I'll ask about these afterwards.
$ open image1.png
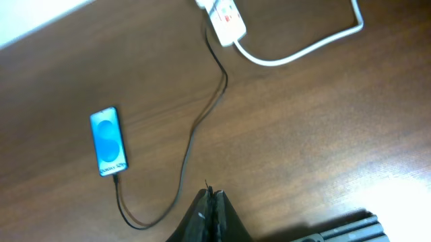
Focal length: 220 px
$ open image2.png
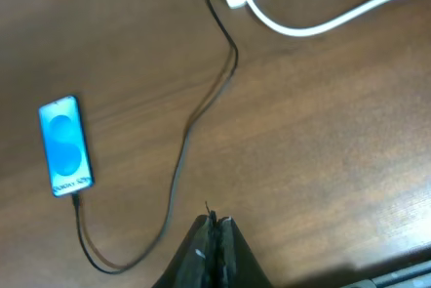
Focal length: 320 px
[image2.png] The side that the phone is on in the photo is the left.
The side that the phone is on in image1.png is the left.
